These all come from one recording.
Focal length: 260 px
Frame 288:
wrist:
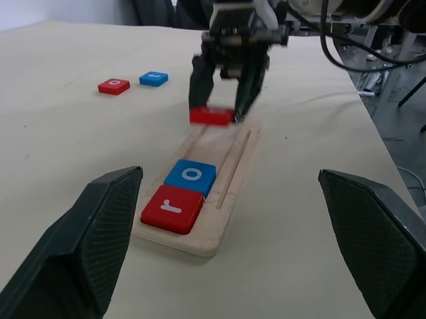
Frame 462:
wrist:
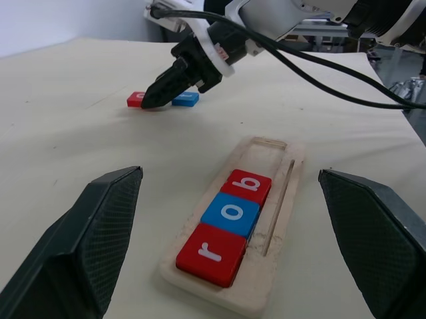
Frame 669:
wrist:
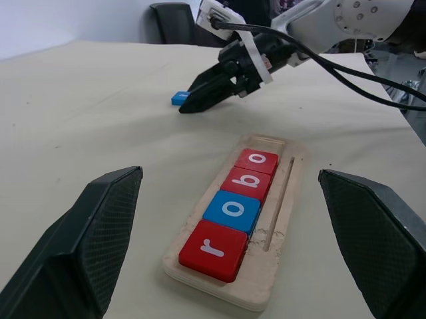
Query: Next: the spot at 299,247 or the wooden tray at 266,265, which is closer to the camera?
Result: the wooden tray at 266,265
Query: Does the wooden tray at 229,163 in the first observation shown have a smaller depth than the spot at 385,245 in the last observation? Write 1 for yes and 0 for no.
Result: 0
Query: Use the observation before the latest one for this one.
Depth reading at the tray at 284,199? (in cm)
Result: 20.3 centimetres
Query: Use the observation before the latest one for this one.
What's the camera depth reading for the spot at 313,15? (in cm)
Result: 24.2 centimetres
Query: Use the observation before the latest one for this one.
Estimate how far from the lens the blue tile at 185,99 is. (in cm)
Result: 35.2 centimetres
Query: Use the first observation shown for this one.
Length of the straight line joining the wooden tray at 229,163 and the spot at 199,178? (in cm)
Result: 4.0 centimetres
